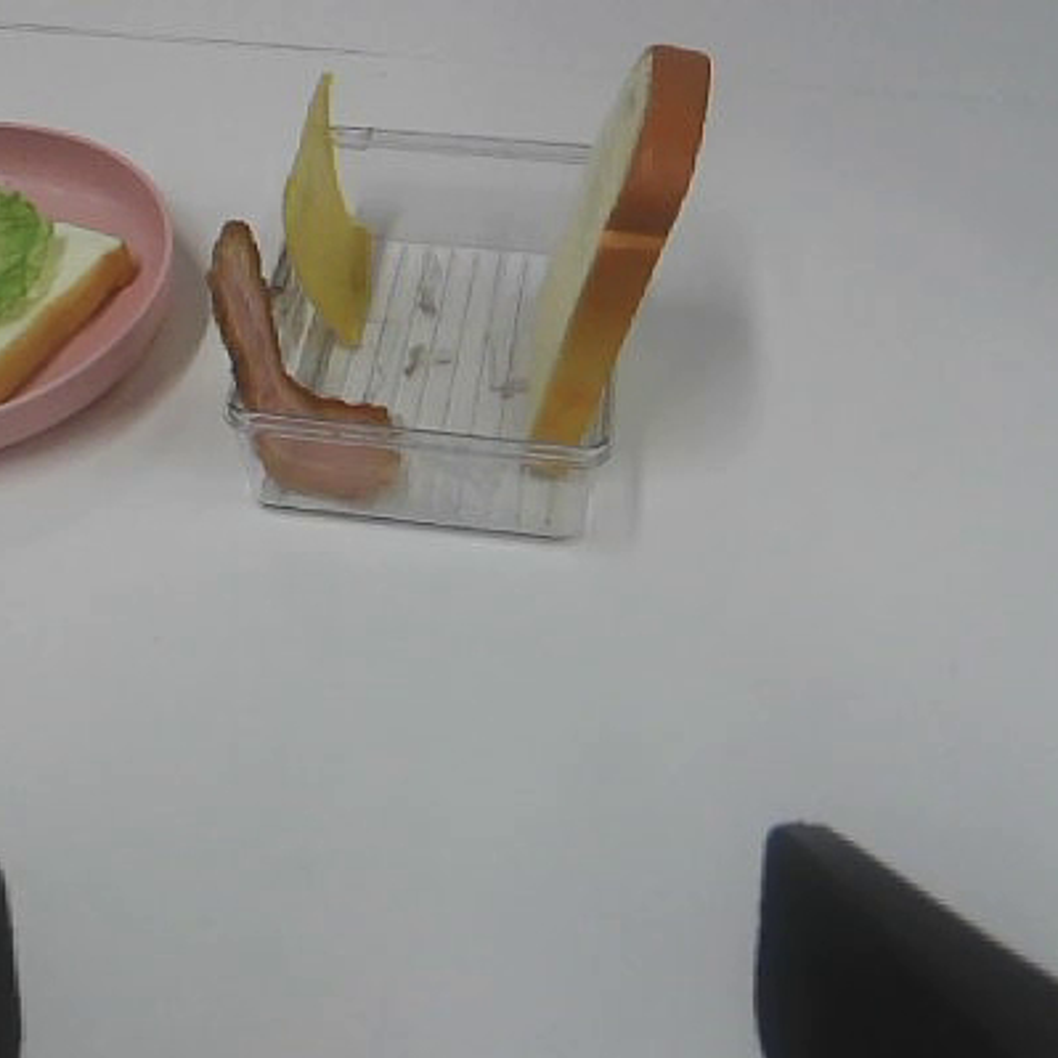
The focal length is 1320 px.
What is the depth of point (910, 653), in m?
0.443
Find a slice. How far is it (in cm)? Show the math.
Location: (640, 173)
Edge pixels: (538, 439), (684, 52)
Span in pixels = √((684 − 538)² + (439 − 52)²) = 414 px
True span ≈ 13.2 cm
Distance = focal length × true span ÷ span in pixels = 1320 × 13.2 ÷ 414 = 42.1 cm
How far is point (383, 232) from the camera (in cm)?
59.8
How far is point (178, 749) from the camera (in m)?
0.421
